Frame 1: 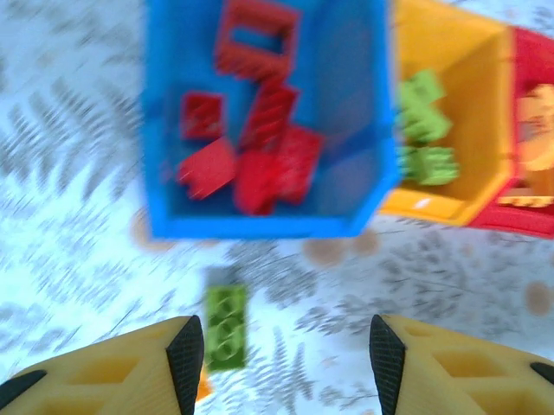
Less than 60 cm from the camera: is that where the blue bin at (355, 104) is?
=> yes
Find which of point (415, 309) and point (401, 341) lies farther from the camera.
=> point (415, 309)
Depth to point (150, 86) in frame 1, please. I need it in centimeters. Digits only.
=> 17.6
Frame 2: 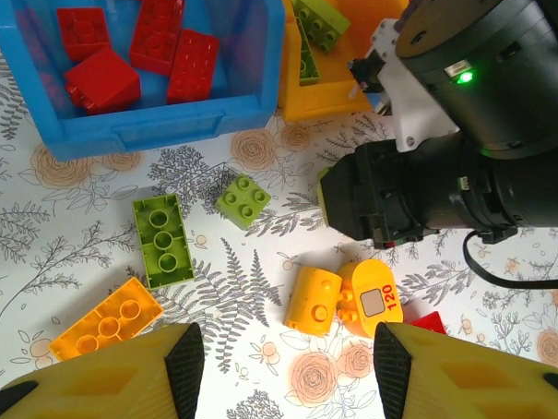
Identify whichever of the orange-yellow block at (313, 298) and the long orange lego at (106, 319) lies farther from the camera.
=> orange-yellow block
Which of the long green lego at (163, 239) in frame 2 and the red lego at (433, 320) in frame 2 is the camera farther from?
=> red lego
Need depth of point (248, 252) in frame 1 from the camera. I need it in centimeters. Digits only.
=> 29.1
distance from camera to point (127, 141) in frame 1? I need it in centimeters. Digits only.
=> 27.5
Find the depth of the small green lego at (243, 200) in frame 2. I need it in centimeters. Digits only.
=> 27.9
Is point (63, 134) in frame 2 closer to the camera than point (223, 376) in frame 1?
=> yes
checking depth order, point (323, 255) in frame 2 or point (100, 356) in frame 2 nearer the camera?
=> point (100, 356) in frame 2
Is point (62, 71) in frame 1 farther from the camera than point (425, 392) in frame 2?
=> yes
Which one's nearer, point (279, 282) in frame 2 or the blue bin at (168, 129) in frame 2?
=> blue bin at (168, 129) in frame 2
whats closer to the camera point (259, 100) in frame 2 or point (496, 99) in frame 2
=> point (496, 99) in frame 2
